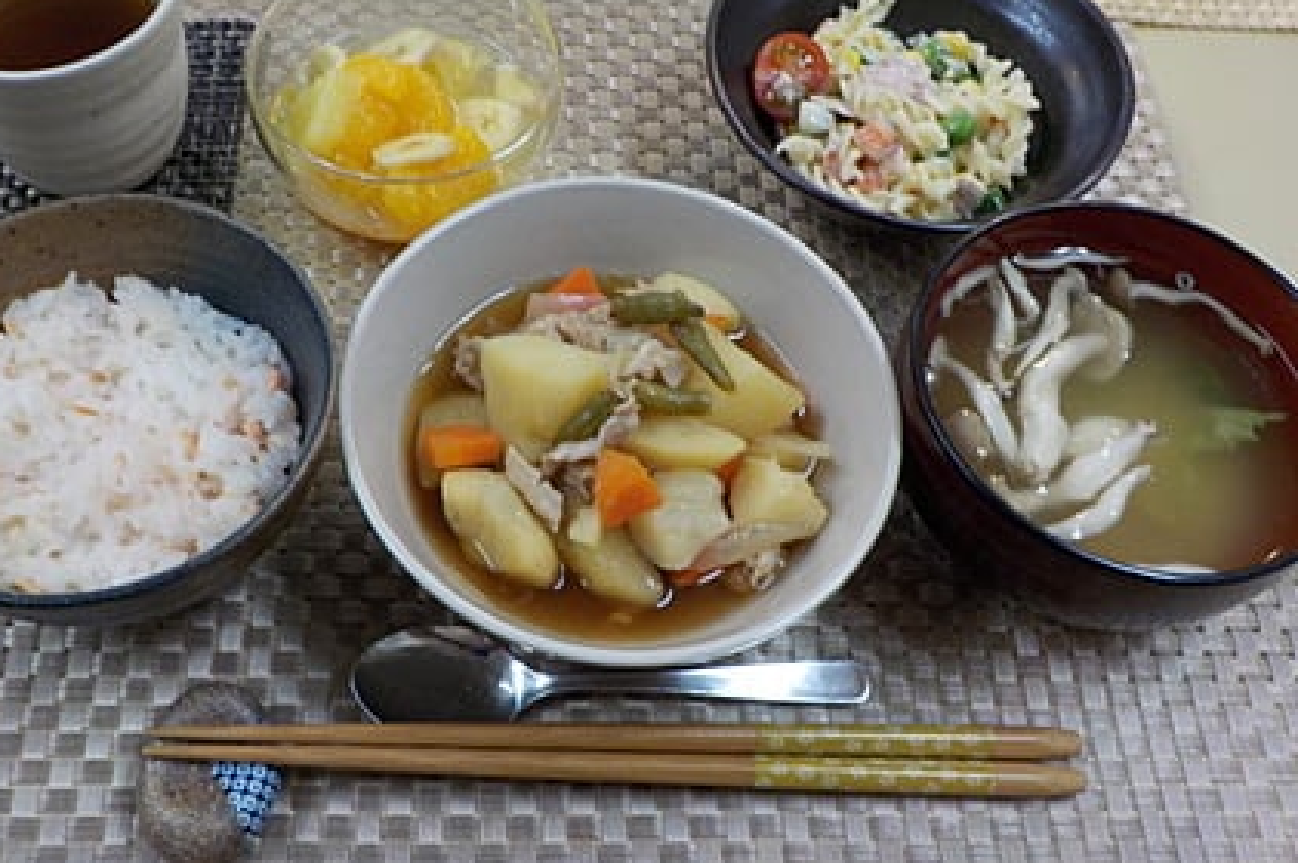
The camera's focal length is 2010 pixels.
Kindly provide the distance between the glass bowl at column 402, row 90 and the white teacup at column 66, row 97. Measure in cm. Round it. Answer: 10
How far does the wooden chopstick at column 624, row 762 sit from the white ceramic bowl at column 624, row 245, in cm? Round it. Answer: 15
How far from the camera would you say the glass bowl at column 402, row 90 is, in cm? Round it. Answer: 59
